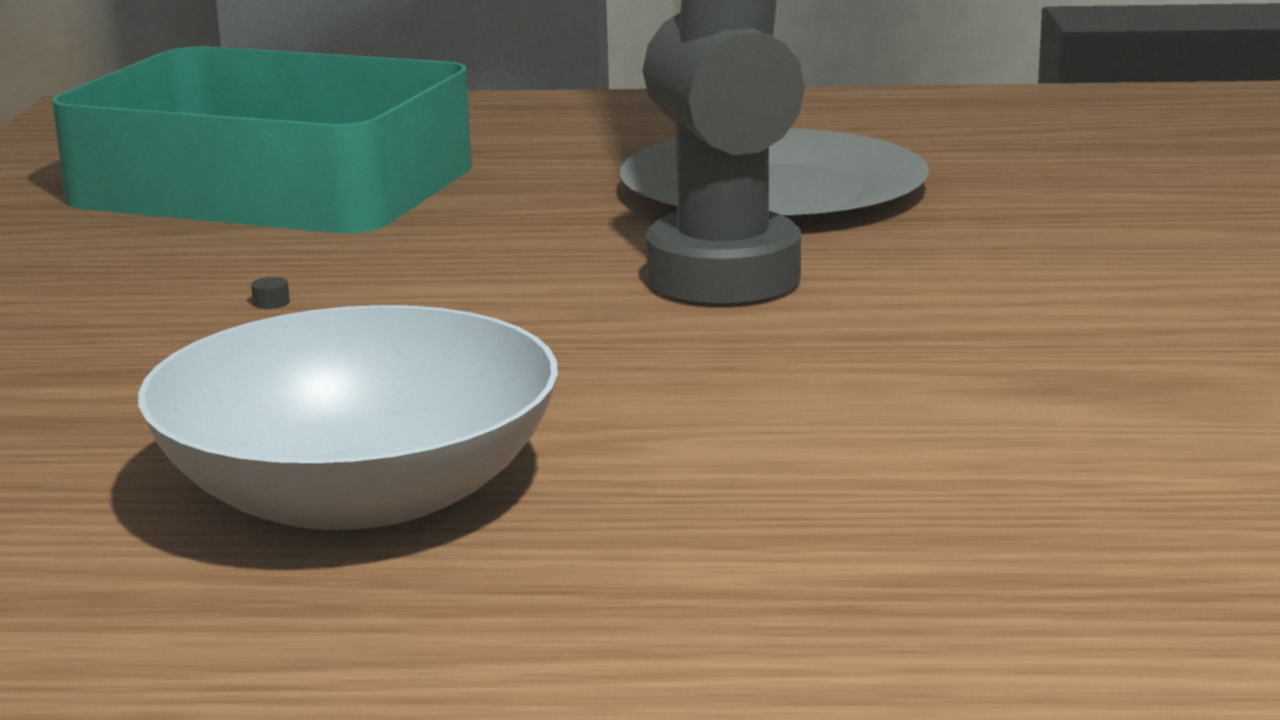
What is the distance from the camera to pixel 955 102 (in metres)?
1.588

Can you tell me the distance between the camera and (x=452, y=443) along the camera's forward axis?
85.3 centimetres

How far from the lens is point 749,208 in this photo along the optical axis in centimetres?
116.4

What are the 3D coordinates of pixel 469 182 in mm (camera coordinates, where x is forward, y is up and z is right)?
(1413, 124, -119)

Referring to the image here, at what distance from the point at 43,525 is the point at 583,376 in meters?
0.294

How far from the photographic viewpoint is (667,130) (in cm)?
152.9

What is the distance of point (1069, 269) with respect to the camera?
1213 millimetres

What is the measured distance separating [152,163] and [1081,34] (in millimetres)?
1522

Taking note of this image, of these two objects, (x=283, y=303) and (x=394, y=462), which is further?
(x=283, y=303)

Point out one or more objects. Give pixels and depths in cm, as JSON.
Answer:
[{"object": "bowl", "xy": [350, 411], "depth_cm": 100.0}, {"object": "bin", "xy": [265, 153], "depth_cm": 130.9}]

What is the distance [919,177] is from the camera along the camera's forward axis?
1.340 metres

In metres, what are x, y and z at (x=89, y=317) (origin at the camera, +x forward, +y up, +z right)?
(1.174, 0.025, -0.320)

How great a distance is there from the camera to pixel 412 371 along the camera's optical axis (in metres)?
1.007

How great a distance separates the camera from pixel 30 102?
4.258 metres

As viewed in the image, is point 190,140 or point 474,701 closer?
point 474,701

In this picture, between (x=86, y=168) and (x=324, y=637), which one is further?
(x=86, y=168)

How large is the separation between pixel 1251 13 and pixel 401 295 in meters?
1.760

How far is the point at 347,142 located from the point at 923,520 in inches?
21.26
